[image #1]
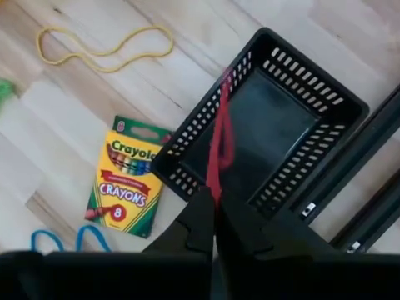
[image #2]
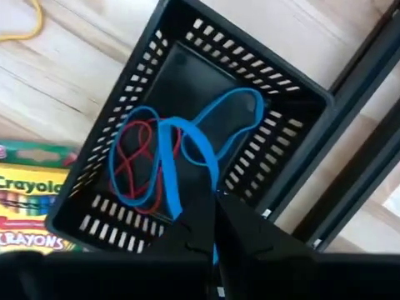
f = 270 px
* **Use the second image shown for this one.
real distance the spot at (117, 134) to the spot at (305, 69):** 15cm
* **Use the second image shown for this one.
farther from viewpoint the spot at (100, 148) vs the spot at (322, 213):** the spot at (322, 213)
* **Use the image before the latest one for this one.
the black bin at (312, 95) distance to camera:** 26cm
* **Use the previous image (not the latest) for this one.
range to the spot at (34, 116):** 29cm
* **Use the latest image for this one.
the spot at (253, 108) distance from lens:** 21cm
